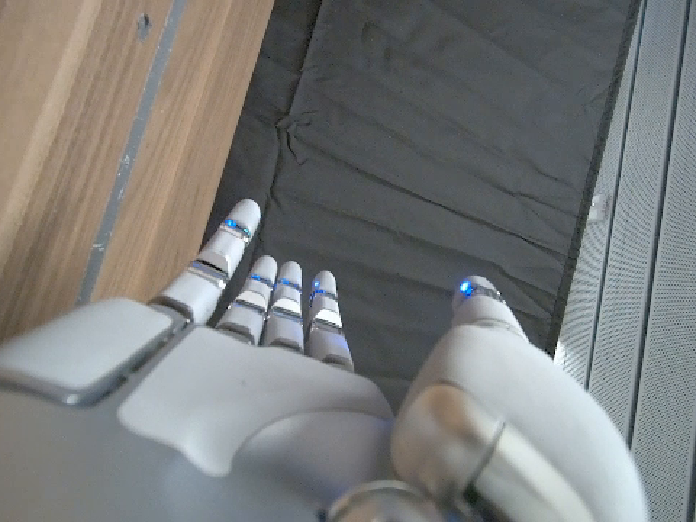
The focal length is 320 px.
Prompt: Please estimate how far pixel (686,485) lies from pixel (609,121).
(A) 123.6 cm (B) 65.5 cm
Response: A

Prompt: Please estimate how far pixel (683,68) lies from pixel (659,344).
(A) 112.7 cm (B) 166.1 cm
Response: A

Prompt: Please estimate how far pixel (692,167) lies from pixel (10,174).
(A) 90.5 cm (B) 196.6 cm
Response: B

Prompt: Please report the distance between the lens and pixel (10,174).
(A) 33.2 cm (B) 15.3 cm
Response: B

